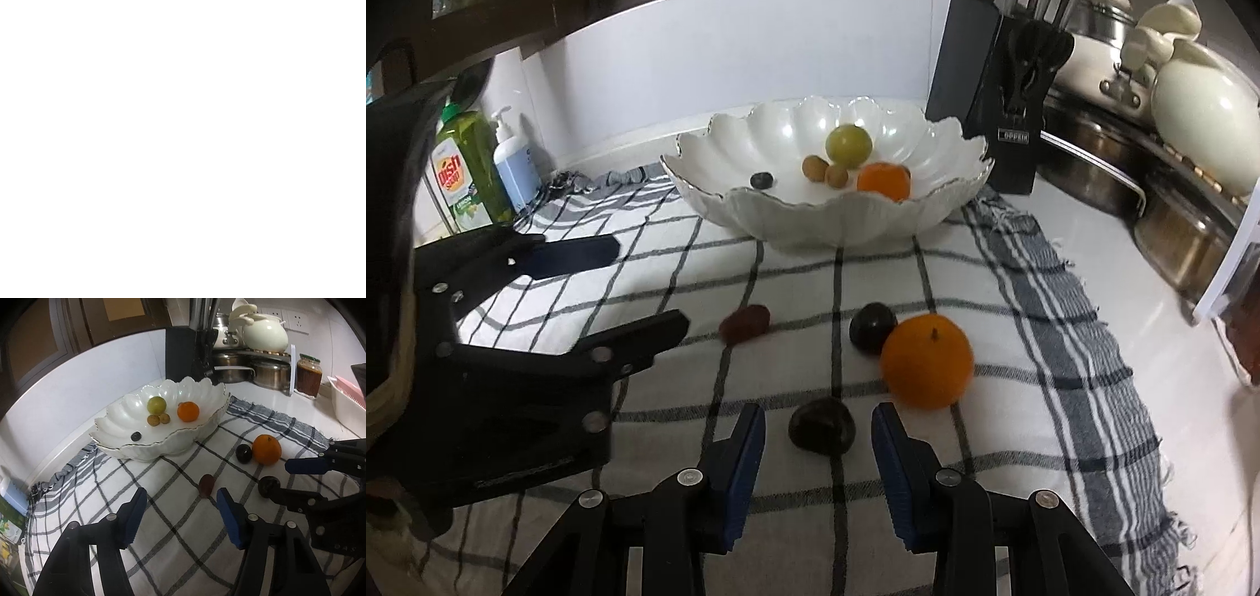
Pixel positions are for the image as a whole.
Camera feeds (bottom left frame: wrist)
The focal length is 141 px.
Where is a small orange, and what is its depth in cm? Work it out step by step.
Location: (188, 411)
Opposite edges: (177, 412), (199, 412)
Size in pixels = 199 - 177 = 22 px
Physical size ≈ 4.5 cm
Depth = focal length · physical size / size in pixels = 141 · 4.5 / 22 = 28.8 cm
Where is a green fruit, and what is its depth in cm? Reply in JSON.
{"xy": [156, 404], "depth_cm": 30.9}
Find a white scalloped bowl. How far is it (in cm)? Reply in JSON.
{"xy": [160, 444], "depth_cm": 17.0}
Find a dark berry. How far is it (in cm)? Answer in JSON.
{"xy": [135, 436], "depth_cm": 27.3}
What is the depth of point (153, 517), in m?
0.164
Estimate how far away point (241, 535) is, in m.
0.063
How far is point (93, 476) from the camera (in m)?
0.241
